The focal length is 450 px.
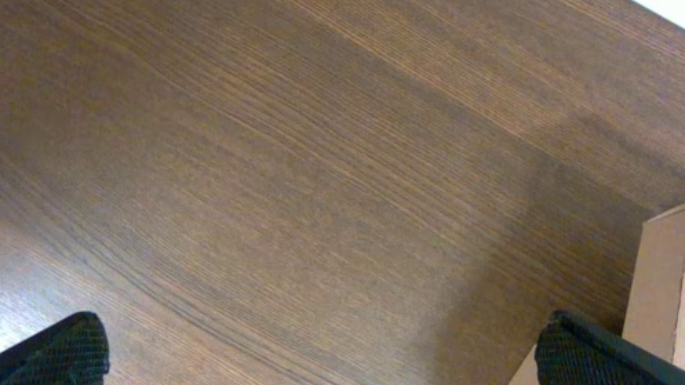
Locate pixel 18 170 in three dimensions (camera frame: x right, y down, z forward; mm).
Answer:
(-270, -18, 362)

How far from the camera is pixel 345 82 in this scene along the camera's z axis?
370mm

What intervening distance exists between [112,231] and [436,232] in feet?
0.875

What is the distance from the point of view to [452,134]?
0.372m

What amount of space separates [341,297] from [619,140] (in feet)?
0.876

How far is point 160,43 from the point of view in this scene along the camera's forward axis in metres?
0.366

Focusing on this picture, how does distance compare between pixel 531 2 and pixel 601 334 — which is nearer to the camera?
pixel 601 334

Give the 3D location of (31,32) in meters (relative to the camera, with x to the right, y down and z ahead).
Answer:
(-0.263, -0.135, 0.363)

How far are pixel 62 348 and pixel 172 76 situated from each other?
0.326m

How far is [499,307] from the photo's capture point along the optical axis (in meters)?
0.373

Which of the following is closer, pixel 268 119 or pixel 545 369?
pixel 545 369

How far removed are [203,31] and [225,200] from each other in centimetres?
14.3

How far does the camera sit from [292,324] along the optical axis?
0.368m

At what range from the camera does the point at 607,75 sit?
0.376 meters

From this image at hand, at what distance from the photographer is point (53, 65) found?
1.192 ft

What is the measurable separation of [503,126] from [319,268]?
19.3 cm

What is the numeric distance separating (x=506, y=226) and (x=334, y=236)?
142 millimetres

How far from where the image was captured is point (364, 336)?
370mm

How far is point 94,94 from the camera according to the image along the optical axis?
364mm

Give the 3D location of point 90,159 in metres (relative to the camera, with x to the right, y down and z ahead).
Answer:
(-0.210, -0.027, 0.364)
